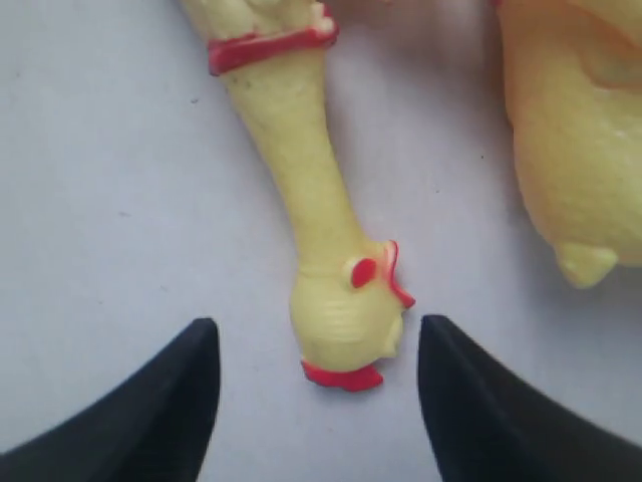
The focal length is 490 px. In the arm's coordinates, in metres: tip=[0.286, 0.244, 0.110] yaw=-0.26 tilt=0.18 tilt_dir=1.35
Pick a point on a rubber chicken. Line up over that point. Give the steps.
Rubber chicken: pixel (266, 44)
Where the gripper would land: (316, 261)
Offset right in the image ≈ -0.018 m
Offset up in the image ≈ 0.081 m
Image right, in the arm's axes = (cos(yaw), sin(yaw)) = (cos(-0.26), sin(-0.26)) = (0.966, -0.257)
Image up, in the arm's axes = (-sin(yaw), cos(yaw)) = (0.257, 0.966)
Move = offset right · image right + offset up · image up = -0.018 · (0.966, -0.257) + 0.081 · (0.257, 0.966) = (0.003, 0.083) m
Goal = tip + move = (0.286, 0.244) + (0.003, 0.083) = (0.289, 0.327) m
Length of the move = √(0.003² + 0.083²) = 0.083 m
Lined up to begin with (within 0.02 m)? 0.083 ≥ 0.02, so no
